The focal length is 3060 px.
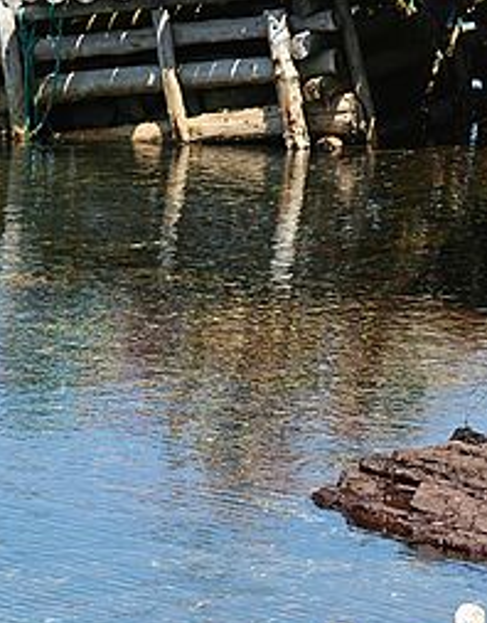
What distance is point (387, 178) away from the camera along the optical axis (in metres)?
35.1

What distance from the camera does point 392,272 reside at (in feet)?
98.5

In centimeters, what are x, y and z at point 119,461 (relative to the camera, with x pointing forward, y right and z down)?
(2323, -94, 114)

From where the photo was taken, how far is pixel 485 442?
2237 centimetres

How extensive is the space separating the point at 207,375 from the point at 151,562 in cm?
532

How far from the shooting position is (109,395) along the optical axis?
25.3 m

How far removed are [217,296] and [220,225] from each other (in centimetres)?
341

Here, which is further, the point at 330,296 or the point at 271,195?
the point at 271,195

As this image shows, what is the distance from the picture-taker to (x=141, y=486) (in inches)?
887

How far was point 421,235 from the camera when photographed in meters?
31.8

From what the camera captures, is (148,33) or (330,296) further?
(148,33)

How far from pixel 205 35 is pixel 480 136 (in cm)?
437

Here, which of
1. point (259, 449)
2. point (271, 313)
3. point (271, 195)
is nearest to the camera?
point (259, 449)

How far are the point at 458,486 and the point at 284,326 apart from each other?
6.20 m

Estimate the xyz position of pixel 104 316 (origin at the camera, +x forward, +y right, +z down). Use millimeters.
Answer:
(28264, -1286, 46)

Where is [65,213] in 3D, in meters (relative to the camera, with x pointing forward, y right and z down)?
(33.26, -1.94, -1.07)

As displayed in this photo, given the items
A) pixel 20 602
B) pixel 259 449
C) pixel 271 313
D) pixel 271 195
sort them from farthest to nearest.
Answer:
pixel 271 195 > pixel 271 313 > pixel 259 449 > pixel 20 602

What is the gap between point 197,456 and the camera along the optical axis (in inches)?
918

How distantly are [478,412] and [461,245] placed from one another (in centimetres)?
721

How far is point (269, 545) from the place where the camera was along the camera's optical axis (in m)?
21.0

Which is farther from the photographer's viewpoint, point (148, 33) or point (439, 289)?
point (148, 33)

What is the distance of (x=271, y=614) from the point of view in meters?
19.4

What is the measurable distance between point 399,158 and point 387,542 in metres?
15.7
